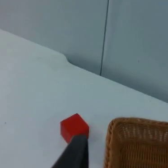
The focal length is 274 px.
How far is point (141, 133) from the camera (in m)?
0.629
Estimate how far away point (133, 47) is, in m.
0.736
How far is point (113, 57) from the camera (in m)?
0.794
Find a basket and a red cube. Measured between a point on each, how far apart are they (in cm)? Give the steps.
Basket: at (110, 152), depth ≈ 55.6 cm
Red cube: at (74, 127), depth ≈ 61.1 cm
Difference across the image ≈ 8.8 cm
Depth difference = 61.1 − 55.6 = 5.5 cm
Straight-line distance = √(difference across the image² + depth difference²) = √(8.8² + 5.5²) = 10.4 cm
